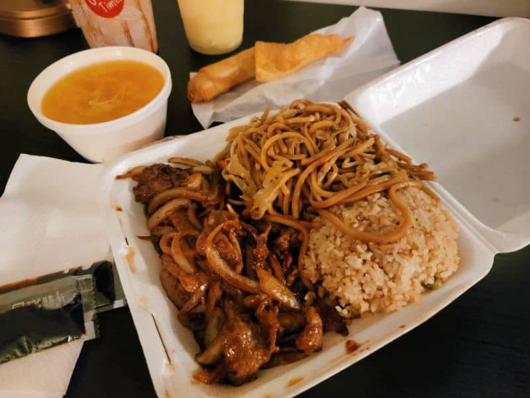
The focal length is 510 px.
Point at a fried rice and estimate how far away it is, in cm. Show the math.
Pixel: (383, 261)
Edges: (308, 276), (458, 231)
Size in the image = √((458 - 308)² + (276 - 231)²) = 157 px
Actual size ≈ 9.4 cm
Distance from the camera = focal length × actual size / size in the image = 510 × 9.4 / 157 = 30.5 cm
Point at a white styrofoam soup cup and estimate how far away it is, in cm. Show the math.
Pixel: (110, 130)
Edges: (28, 93), (165, 118)
Size in the image = √((165 - 28)² + (118 - 93)²) = 139 px
Actual size ≈ 10.6 cm
Distance from the camera = focal length × actual size / size in the image = 510 × 10.6 / 139 = 38.9 cm
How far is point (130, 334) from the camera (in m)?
0.327
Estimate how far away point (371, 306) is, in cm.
29.9
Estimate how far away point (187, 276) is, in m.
0.302
